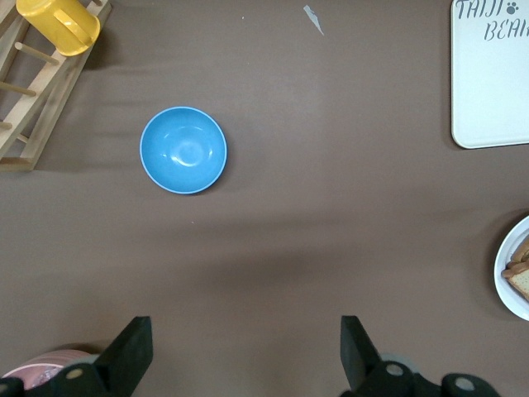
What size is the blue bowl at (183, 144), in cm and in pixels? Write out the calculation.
Real span ≈ 13.5 cm
Edge pixels: (152, 119), (214, 181)
Apparent span = √((214 - 152)² + (181 - 119)²) = 88 px
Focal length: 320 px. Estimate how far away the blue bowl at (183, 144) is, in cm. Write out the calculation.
Distance from the camera = focal length · real span / apparent span = 320 · 13.5 / 88 = 49.1 cm
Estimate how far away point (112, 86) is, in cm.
52.3
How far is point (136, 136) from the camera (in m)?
0.536
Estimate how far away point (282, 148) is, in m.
0.550
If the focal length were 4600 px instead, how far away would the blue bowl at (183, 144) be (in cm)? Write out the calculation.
Distance from the camera = focal length · real span / apparent span = 4600 · 13.5 / 88 = 705.7 cm
